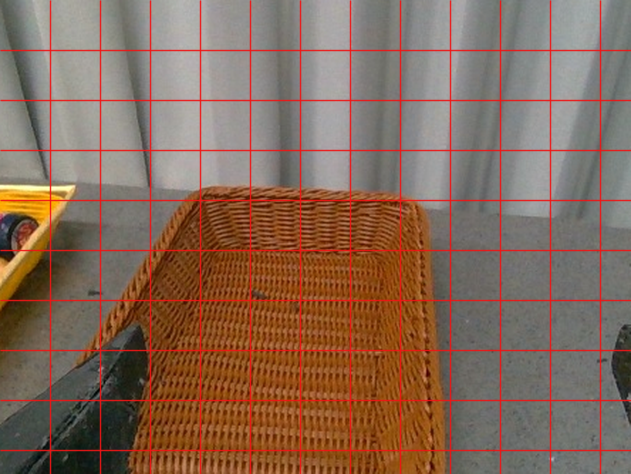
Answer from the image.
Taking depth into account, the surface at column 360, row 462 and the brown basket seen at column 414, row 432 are 0.051 metres apart.
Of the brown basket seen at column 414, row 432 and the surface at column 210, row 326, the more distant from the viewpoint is the surface at column 210, row 326.
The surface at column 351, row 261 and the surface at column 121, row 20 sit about 0.379 metres from each other.
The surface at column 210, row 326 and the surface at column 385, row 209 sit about 0.213 metres from each other.
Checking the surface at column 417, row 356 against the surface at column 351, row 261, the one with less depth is the surface at column 417, row 356.
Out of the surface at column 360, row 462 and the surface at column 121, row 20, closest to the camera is the surface at column 360, row 462.
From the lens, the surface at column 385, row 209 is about 0.584 metres away.
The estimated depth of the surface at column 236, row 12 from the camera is 0.594 metres.
